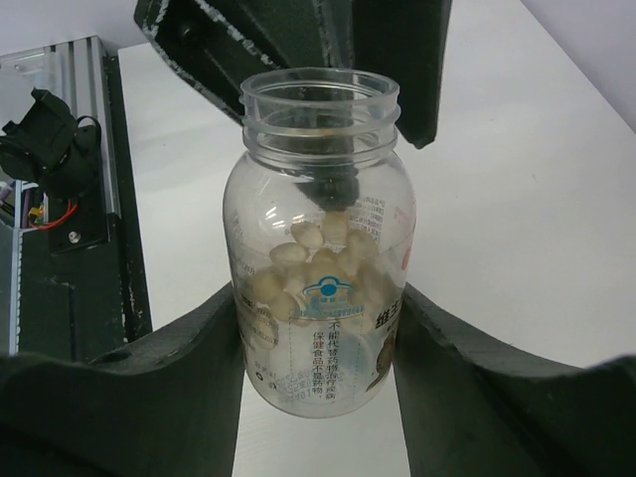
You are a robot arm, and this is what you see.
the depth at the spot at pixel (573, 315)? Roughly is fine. Looks like 0.44 metres.
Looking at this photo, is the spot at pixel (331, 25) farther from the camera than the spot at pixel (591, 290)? No
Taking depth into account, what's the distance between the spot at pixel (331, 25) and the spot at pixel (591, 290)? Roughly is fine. Approximately 0.48 metres.
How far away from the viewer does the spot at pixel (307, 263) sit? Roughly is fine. Roughly 0.09 metres.
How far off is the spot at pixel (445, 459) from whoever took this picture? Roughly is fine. Roughly 0.08 metres from the viewpoint.
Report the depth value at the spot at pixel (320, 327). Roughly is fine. 0.10 metres from the camera.
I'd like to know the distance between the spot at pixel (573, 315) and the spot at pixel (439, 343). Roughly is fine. Around 0.45 metres, point to point.
